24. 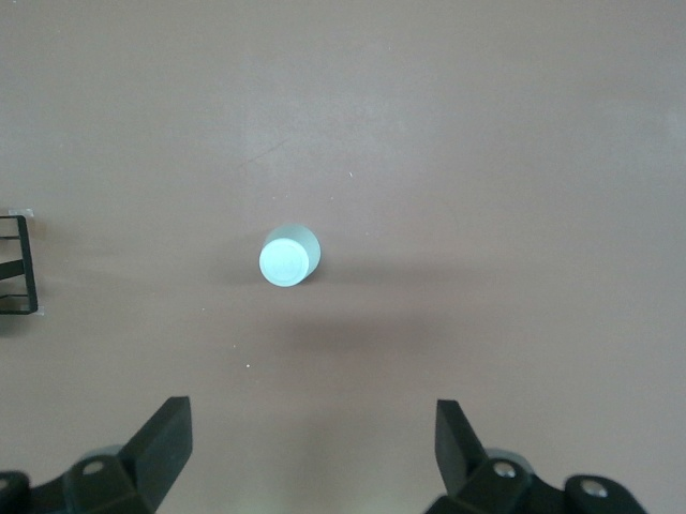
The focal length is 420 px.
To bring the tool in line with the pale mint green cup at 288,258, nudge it left.
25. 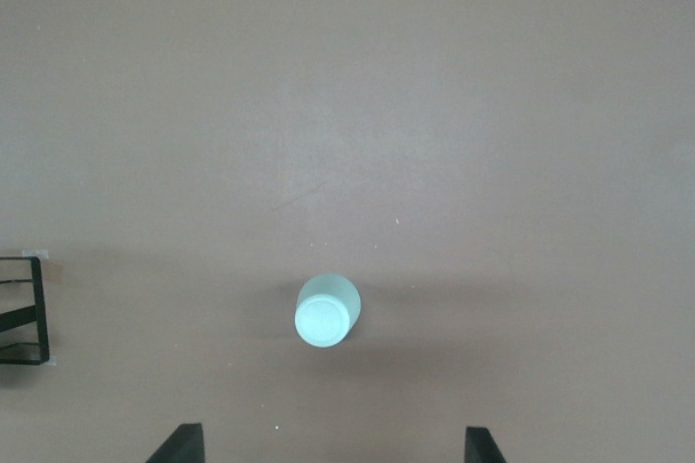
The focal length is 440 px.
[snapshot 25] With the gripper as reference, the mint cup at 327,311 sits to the left.
